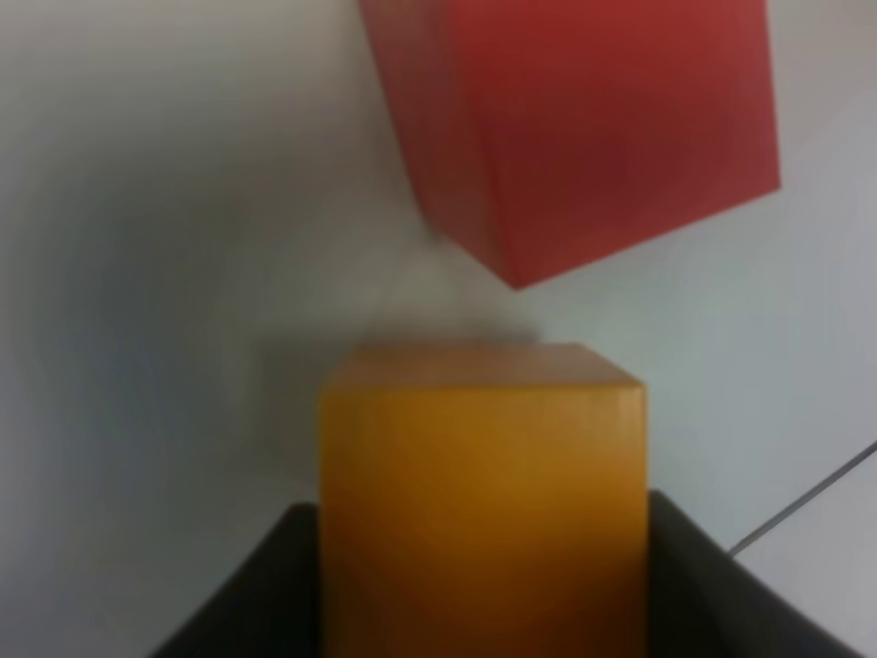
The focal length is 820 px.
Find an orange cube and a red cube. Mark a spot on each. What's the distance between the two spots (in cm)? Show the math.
Orange cube: pixel (483, 494), depth: about 10.3 cm
Red cube: pixel (589, 124), depth: about 9.9 cm
Difference across the image: about 4.7 cm
Depth difference = 10.3 - 9.9 = 0.4 cm
Straight-line distance = sqrt(difference across the image^2 + depth difference^2) = sqrt(4.7^2 + 0.4^2) = 4.7 cm
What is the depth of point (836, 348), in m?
0.186
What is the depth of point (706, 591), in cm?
8.9
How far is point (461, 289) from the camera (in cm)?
14.6
